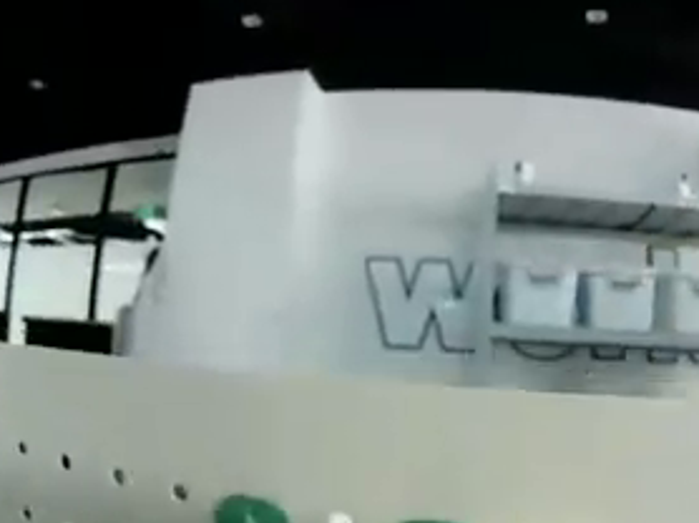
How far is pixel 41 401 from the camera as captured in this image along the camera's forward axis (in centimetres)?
16.7

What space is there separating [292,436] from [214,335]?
2.560 m

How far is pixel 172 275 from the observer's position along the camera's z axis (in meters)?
2.668

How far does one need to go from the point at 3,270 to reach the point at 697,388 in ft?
16.753

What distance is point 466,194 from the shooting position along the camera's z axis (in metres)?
2.679

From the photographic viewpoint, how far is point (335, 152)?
9.526 ft

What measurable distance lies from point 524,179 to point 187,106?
2205 mm

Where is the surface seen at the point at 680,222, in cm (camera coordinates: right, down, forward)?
(148.3, -21.8, 208.7)

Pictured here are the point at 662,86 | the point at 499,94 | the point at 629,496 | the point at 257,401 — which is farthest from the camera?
the point at 499,94

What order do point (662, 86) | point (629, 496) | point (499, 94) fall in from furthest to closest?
point (499, 94) → point (662, 86) → point (629, 496)

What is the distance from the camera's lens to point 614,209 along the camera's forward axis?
6.789 ft

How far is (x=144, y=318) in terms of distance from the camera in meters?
2.534

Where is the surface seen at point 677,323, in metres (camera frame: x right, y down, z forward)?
(1.233, 0.206, 1.734)

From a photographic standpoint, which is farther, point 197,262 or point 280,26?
point 197,262

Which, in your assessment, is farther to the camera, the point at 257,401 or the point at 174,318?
the point at 174,318

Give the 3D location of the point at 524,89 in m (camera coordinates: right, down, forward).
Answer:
(0.901, -0.942, 2.641)

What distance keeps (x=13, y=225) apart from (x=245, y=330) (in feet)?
9.546

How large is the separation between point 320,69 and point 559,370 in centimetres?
198.5

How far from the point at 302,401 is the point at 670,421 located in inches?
3.92

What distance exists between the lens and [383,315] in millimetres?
2677

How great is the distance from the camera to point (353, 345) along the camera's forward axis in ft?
8.816

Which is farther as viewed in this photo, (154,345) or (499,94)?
(499,94)

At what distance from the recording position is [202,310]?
2632mm
